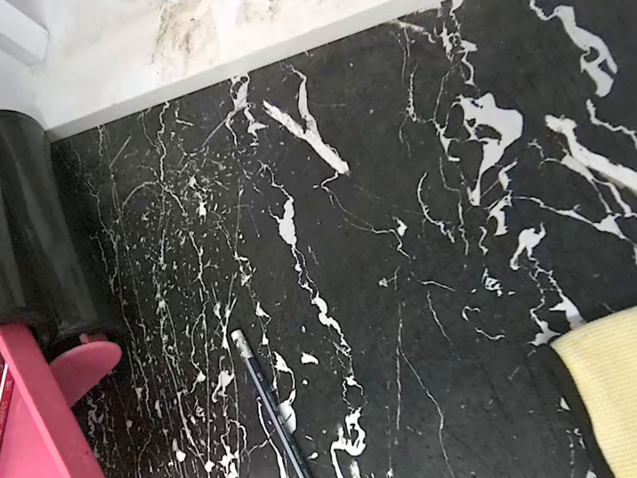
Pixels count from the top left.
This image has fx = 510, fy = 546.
For this image, is the camera closer to point (397, 403) or not, when compared with point (134, 86)? (Y/N)
Answer: Y
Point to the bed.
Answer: bed not found
Measure how far point (310, 377) and the marble table at (456, 305) are from each other.
Answer: 9.1cm
